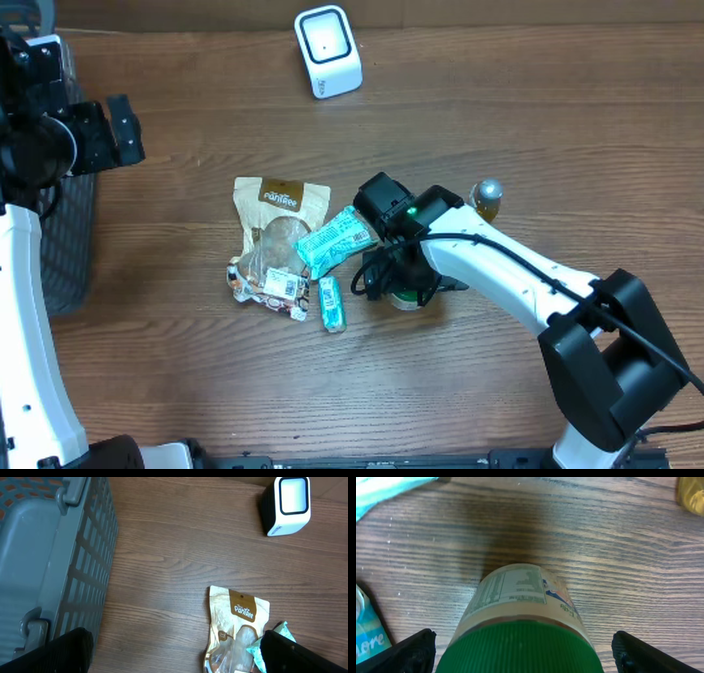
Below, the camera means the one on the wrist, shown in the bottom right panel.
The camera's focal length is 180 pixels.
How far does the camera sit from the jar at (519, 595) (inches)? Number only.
3.1
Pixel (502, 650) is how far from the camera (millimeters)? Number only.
54
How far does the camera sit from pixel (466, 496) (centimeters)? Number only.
10.1
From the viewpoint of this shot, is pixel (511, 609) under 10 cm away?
Yes.
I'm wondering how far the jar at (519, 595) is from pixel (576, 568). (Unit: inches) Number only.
2.3
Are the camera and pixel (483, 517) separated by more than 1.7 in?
Yes.
